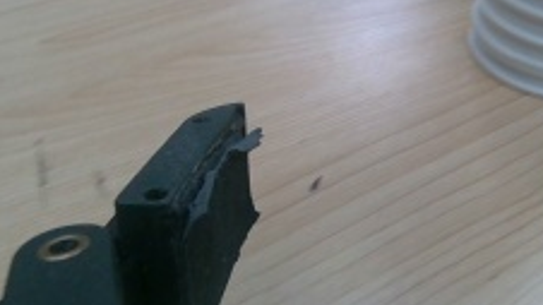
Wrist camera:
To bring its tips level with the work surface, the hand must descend 8.3 centimeters.
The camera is 16.6 centimeters above the work surface.
